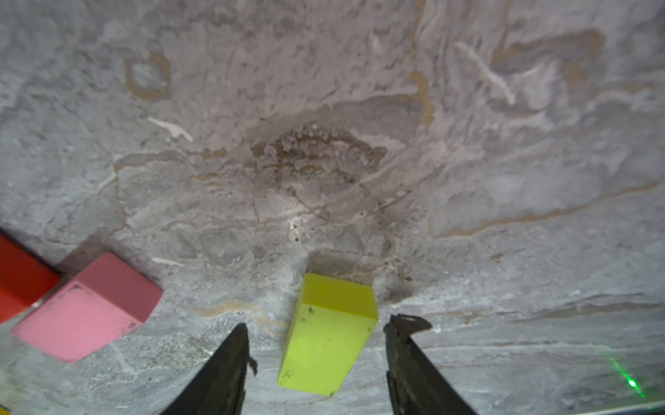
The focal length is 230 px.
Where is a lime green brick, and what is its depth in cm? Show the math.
Location: (336, 316)
Edge pixels: (289, 326), (363, 346)
Apparent span = √((363 - 289)² + (346 - 326)²) = 77 px
True span ≈ 3.0 cm
Depth = focal length × true span / apparent span = 230 × 3.0 / 77 = 9.0 cm
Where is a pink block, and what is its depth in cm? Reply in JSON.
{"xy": [105, 303], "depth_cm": 8.7}
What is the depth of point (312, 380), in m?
0.106
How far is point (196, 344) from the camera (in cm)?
12.4
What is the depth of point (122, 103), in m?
0.067
